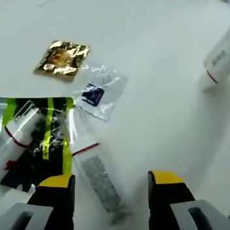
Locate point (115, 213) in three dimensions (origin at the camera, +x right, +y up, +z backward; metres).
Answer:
(0.002, -0.110, -0.128)

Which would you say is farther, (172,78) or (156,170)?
(172,78)

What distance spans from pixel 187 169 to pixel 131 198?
7.7 cm

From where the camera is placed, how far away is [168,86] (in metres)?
0.177

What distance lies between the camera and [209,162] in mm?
154

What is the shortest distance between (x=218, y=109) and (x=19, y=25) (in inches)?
15.94

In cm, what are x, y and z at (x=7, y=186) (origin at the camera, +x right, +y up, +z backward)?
(-13.2, -9.2, -11.7)

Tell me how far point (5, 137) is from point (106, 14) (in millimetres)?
257

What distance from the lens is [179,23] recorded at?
0.760 feet

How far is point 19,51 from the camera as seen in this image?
17.2cm

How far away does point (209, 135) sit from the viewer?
0.164 meters

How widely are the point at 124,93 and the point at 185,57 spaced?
0.442ft

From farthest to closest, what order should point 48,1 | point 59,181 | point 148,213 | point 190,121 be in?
point 48,1 → point 190,121 → point 148,213 → point 59,181

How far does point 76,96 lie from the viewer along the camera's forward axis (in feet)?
0.523

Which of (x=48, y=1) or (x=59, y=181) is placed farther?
(x=48, y=1)

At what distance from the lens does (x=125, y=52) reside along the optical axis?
18.6 cm

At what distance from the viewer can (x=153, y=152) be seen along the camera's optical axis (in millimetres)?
151

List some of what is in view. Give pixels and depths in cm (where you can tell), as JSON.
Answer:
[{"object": "round white table", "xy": [156, 51], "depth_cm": 19.4}, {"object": "clear flat tube", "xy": [103, 183]}, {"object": "gold foil sachet", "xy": [62, 58], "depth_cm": 17.2}, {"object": "small clear sachet", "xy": [98, 92]}, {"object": "white bottle", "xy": [5, 147], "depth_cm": 10.4}]
